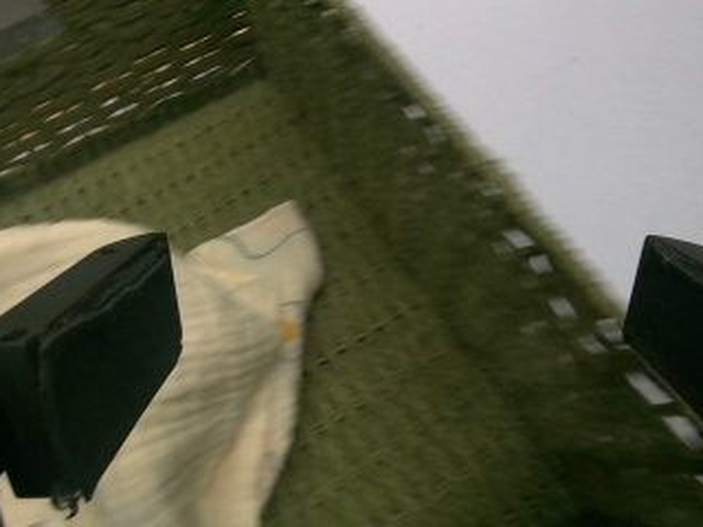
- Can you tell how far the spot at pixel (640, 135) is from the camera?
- 272 millimeters.
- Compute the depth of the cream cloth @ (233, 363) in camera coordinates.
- 208 millimeters.
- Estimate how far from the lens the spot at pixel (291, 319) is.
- 229 millimeters.
